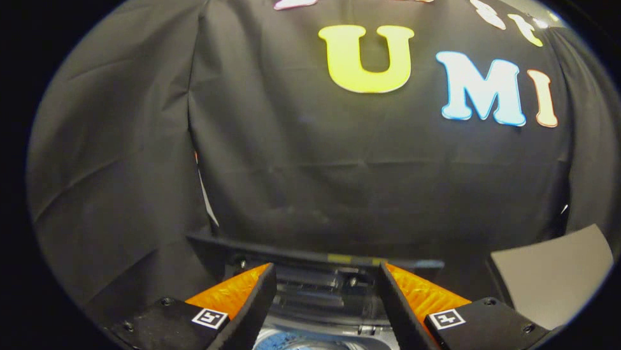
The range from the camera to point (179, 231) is 60 centimeters.
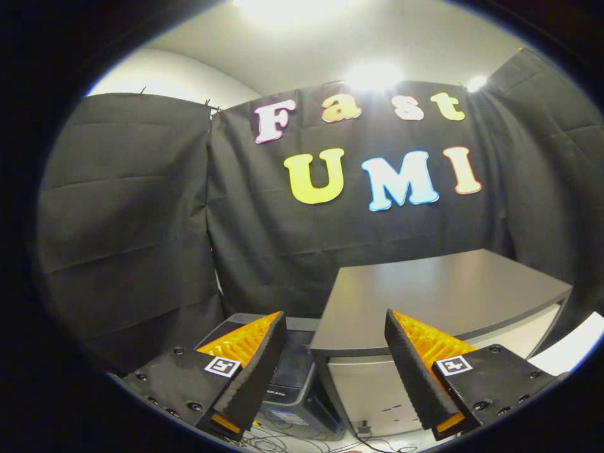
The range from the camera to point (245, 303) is 97 centimeters.
